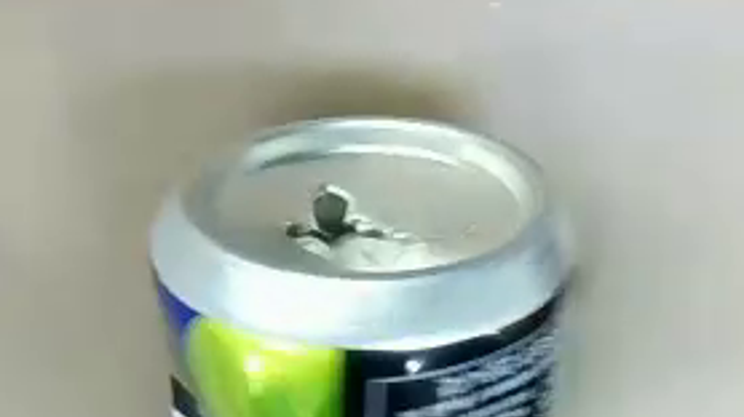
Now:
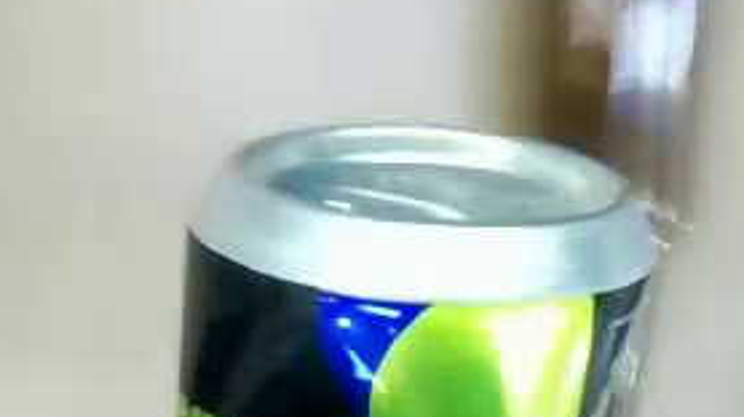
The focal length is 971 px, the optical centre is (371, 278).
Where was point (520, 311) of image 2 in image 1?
moved
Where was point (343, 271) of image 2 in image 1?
moved
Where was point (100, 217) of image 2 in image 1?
out of view
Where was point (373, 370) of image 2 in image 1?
moved
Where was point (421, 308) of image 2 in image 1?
moved
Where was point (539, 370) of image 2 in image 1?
moved
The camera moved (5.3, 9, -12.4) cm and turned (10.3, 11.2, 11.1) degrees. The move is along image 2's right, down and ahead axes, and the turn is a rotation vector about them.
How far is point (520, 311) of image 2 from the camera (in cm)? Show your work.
Same point in image 1: it moved, so can't triangulate
Depth ≈ 9.7 cm
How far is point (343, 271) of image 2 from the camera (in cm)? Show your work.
Same point in image 1: it moved, so can't triangulate
Depth ≈ 9.7 cm
